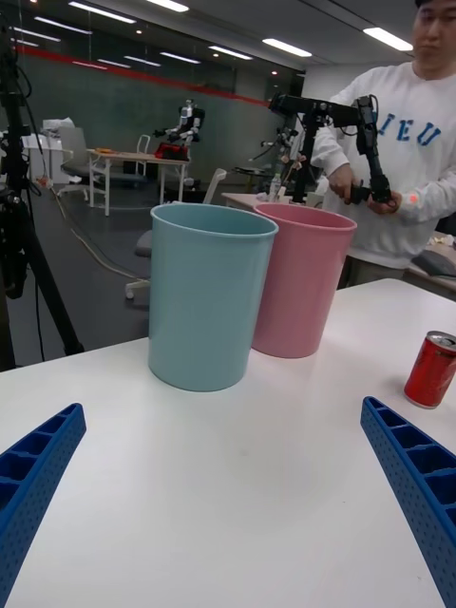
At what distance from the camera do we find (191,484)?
339 millimetres

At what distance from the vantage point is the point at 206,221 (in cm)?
49.9

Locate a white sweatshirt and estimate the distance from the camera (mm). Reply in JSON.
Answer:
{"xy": [403, 161], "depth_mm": 1020}

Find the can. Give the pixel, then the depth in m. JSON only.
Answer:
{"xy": [431, 369], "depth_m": 0.483}

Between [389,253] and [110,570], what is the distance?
3.628 feet

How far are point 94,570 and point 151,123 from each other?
549.4 cm

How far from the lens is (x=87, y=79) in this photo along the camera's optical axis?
14.927 feet

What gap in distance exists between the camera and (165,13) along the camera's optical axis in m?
4.420

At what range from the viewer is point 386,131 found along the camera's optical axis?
1031 millimetres

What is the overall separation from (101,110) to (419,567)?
5435mm

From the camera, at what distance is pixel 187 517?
12.30 inches

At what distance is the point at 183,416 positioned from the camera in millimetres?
413

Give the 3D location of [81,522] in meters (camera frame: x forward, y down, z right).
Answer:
(0.292, 0.171, -0.115)

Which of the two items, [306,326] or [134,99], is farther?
[134,99]

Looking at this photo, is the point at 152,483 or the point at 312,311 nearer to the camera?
the point at 152,483

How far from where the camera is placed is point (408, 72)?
1005 millimetres

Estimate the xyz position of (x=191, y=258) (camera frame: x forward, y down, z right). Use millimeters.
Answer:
(372, -47, -35)

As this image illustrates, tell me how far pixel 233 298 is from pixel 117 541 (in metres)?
0.241

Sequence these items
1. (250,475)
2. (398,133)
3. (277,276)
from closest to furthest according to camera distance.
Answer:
(250,475), (277,276), (398,133)
